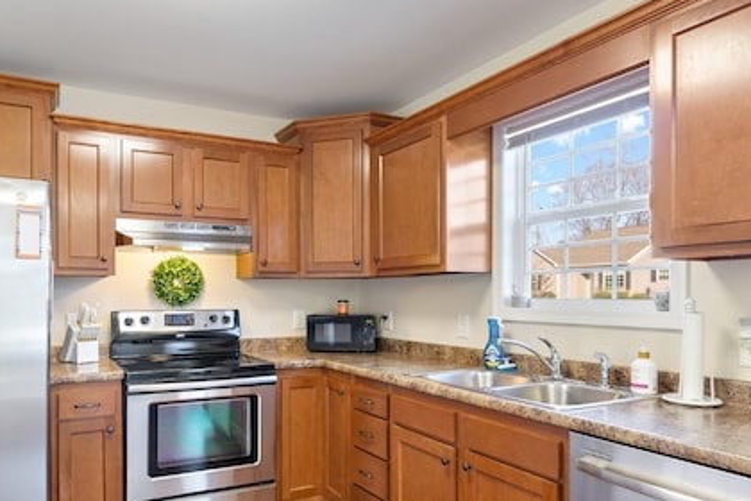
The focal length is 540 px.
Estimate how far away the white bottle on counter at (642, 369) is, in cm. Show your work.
Edges: (644, 349), (643, 394)
Actual span: about 16.4 cm
Span in the image = sqrt((644 - 643)^2 + (394 - 349)^2) = 45 px
Depth = focal length * actual span / span in the image = 540 * 16.4 / 45 = 196.8 cm
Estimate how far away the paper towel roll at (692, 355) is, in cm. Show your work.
Edges: (693, 299), (690, 400)
Actual span: about 32.7 cm
Span in the image = sqrt((693 - 690)^2 + (400 - 299)^2) = 101 px
Depth = focal length * actual span / span in the image = 540 * 32.7 / 101 = 174.8 cm
